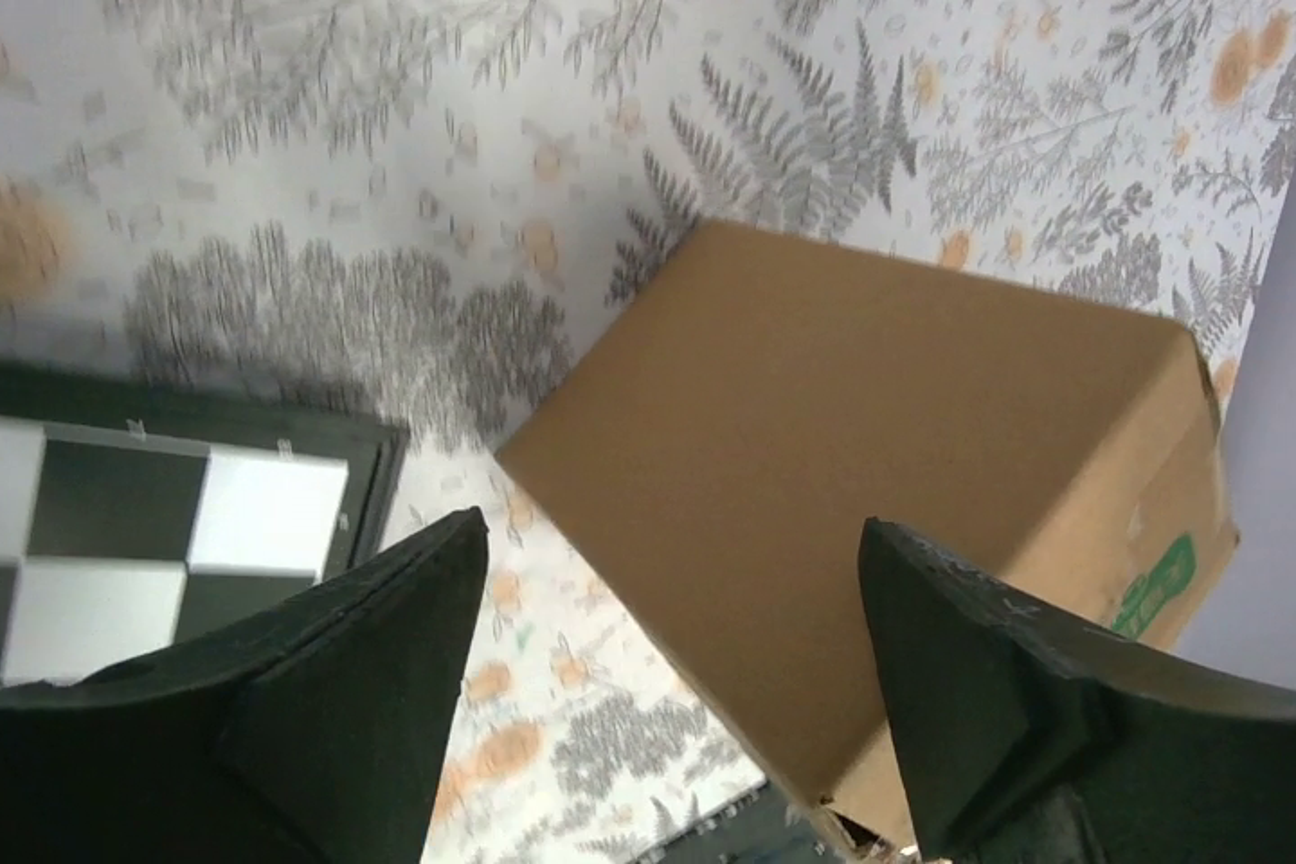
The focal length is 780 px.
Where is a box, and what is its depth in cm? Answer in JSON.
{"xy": [821, 386], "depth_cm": 20.1}
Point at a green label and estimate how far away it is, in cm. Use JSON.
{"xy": [1160, 585], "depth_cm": 17.9}
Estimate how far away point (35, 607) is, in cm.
19.9
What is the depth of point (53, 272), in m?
0.193
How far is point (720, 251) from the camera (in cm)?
26.6
